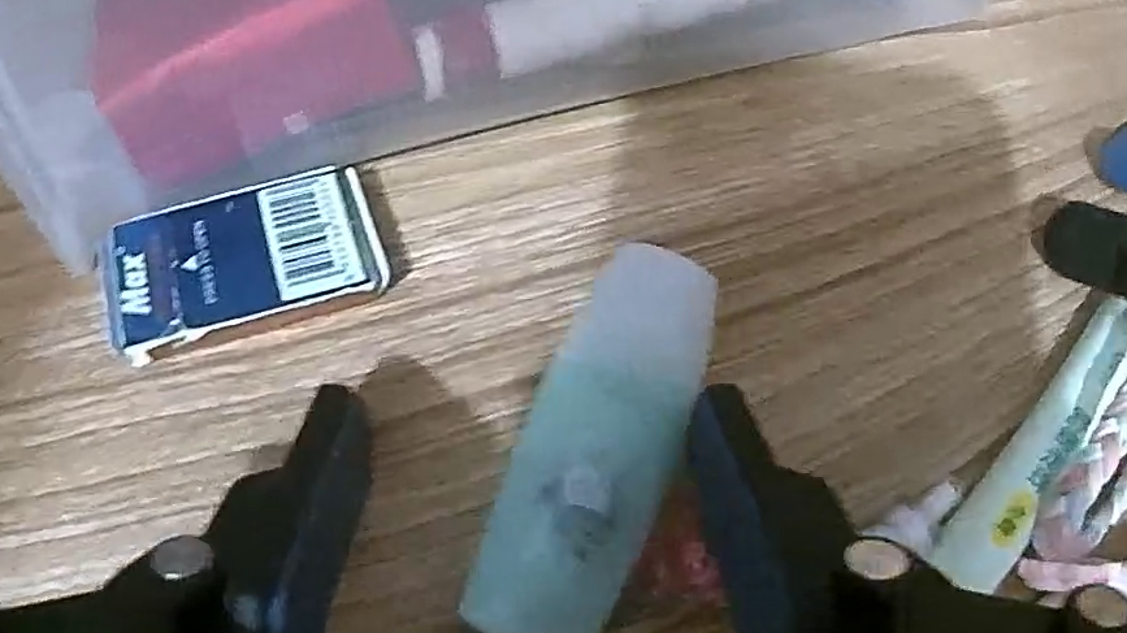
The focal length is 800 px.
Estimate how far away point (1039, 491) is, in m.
0.114
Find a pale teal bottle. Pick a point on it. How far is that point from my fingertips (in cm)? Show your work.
Where the fingertips would meet: pixel (529, 413), depth: about 13.1 cm
Pale teal bottle: pixel (599, 446), depth: about 11.4 cm
Forward = object depth - fingertip depth = 11.4 - 13.1 = -1.7 cm
Right of the fingertips: about 1.0 cm
Down from the fingertips: about 0.1 cm
Total distance = sqrt(forward^2 + right^2 + down^2) = sqrt((-1.7)^2 + 1.0^2 + 0.1^2) = 2.0 cm
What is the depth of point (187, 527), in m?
0.114
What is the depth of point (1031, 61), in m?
0.209
